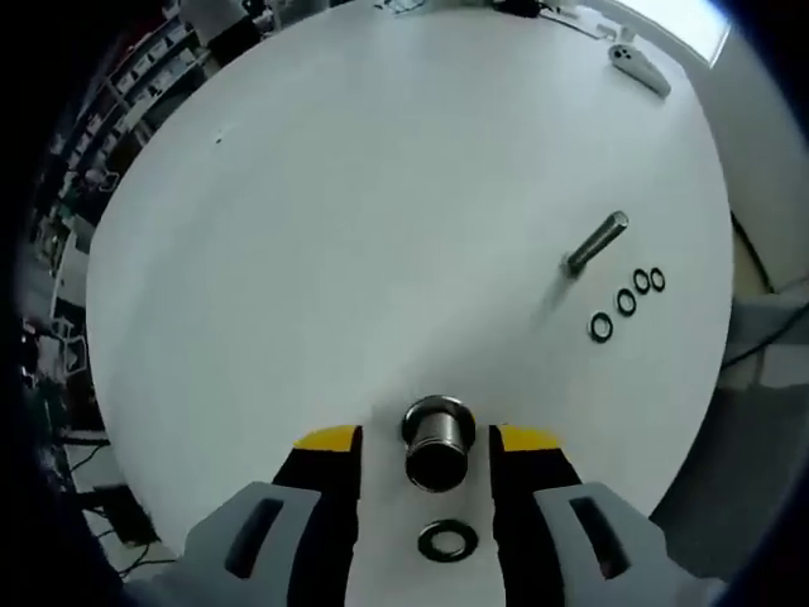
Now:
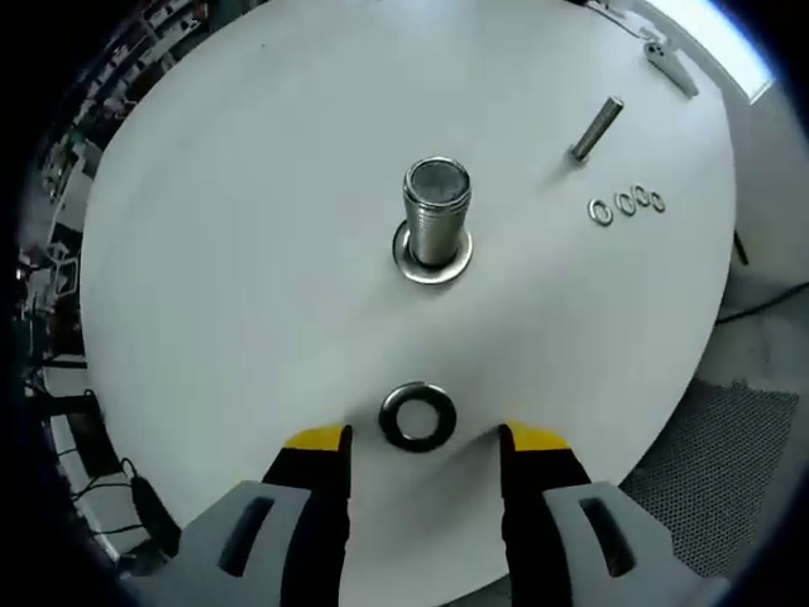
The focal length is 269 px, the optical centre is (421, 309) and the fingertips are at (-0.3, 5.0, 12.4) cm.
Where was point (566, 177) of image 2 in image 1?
[566, 294]
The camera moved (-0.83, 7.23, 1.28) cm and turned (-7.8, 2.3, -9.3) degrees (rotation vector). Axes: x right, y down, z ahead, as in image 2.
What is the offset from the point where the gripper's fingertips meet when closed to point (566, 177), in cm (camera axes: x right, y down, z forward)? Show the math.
In image 1: (566, 294)
Lens distortion: too large to triangulate
Depth ≈ 14.3 cm
Right of the camera ≈ 9.6 cm
Down from the camera ≈ -8.7 cm
Offset = (right, down, depth) - fingertips = (9.6, -8.7, 14.3) - (-0.3, 5.0, 12.4) = (9.9, -13.7, 1.9) cm
Would closing now pinch that exact spot? no
